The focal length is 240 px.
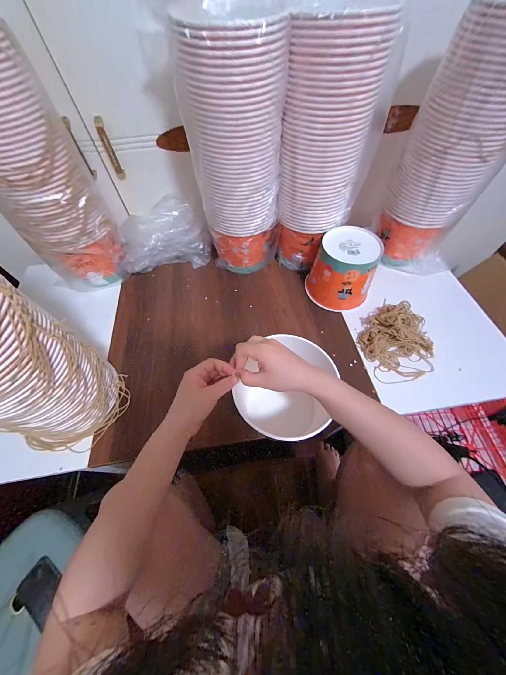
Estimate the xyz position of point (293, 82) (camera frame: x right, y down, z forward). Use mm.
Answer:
(63, -392, 367)

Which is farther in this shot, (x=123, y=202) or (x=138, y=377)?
(x=123, y=202)

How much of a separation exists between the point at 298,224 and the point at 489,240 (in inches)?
37.25

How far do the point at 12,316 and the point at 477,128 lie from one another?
0.75 metres

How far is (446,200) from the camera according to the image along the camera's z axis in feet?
1.64

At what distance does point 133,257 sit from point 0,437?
1.698ft

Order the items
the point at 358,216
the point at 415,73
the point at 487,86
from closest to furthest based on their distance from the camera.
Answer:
1. the point at 487,86
2. the point at 415,73
3. the point at 358,216

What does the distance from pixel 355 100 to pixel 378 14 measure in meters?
0.08

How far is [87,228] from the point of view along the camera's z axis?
52.5 cm

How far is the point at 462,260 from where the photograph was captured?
3.431ft

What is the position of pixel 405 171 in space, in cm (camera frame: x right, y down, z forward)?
(32.7, -35.6, 51.2)

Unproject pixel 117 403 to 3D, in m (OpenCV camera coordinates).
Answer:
(-0.273, 0.133, 0.481)

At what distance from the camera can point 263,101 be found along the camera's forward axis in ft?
1.21

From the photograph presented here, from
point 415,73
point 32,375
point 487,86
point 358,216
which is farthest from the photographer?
point 358,216

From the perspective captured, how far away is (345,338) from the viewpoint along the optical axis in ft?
1.84

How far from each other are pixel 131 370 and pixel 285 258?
0.48m

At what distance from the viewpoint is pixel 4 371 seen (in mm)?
286

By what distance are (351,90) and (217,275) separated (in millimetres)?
443

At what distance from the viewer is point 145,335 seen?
0.56m

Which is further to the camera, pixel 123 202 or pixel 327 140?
pixel 123 202

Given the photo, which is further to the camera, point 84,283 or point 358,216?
point 358,216

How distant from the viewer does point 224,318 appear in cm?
59.2

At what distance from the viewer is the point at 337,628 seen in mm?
365
